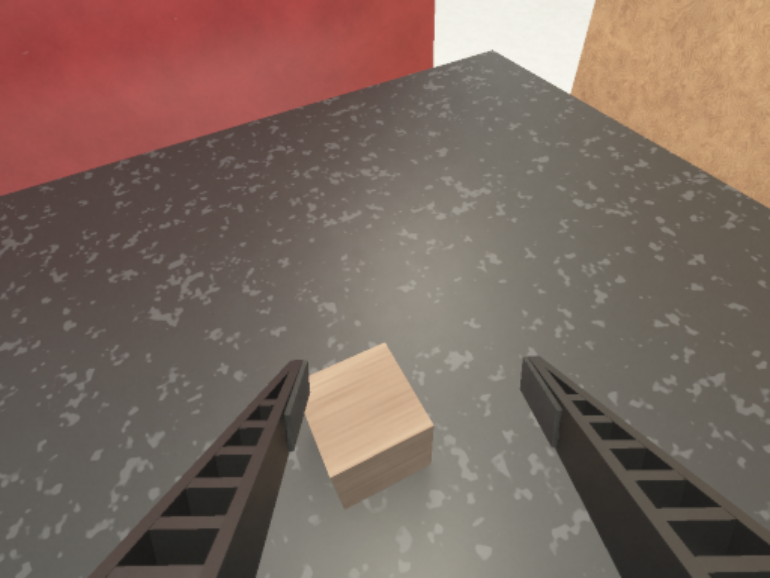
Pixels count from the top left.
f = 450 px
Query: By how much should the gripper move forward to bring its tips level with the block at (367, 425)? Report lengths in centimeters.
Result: 2.2 centimetres
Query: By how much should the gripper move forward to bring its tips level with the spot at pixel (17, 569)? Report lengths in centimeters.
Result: 1.4 centimetres
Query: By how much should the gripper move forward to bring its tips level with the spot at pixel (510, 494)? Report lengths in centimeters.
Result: 3.1 centimetres
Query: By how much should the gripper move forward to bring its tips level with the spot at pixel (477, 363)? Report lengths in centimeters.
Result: 9.4 centimetres
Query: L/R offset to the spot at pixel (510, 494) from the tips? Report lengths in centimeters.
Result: 5.0 centimetres to the right
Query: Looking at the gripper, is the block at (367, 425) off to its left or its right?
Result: left
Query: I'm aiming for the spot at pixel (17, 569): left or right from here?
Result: left
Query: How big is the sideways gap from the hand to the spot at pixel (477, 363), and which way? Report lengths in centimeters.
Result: 4.4 centimetres to the right
